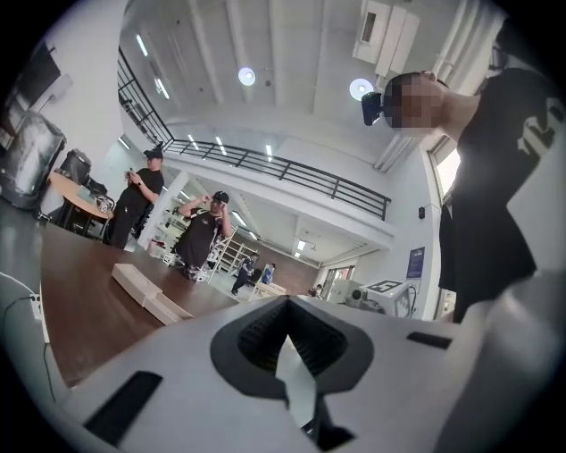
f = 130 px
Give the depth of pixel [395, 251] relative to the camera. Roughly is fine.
7 ft.

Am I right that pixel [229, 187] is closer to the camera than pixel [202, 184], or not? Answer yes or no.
Yes.

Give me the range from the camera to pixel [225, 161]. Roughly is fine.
11 ft.

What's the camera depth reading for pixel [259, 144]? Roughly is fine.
15 ft.

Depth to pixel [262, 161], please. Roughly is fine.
11 ft.

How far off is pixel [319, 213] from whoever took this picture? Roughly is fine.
8 ft.

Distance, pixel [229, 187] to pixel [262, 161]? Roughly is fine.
4 ft.

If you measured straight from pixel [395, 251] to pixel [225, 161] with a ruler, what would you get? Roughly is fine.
15 ft.

